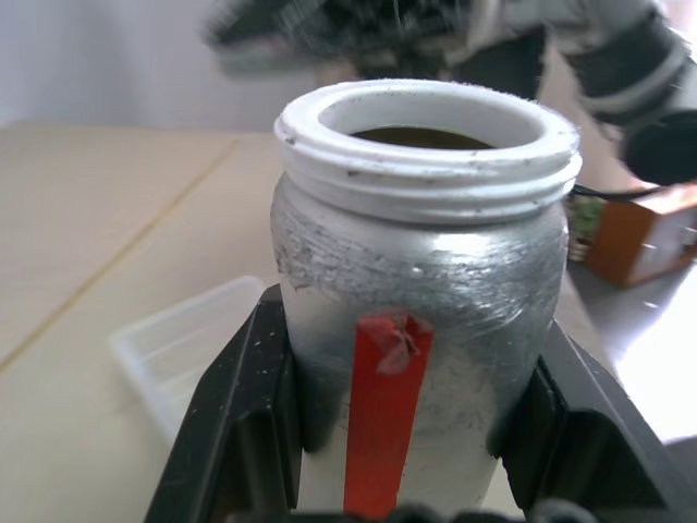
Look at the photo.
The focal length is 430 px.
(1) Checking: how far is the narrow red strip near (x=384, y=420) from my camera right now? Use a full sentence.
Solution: From the lens, the narrow red strip near (x=384, y=420) is about 6.2 centimeters away.
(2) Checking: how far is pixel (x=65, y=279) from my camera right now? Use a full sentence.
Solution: From the lens, pixel (x=65, y=279) is about 34.4 centimeters away.
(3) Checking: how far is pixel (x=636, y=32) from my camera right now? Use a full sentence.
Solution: From the lens, pixel (x=636, y=32) is about 24.7 centimeters away.
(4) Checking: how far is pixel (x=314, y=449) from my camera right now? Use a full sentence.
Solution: From the lens, pixel (x=314, y=449) is about 7.5 centimeters away.
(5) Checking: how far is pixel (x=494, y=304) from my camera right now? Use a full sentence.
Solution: From the lens, pixel (x=494, y=304) is about 5.6 centimeters away.
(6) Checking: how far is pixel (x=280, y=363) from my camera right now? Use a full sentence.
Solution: From the lens, pixel (x=280, y=363) is about 6.5 centimeters away.
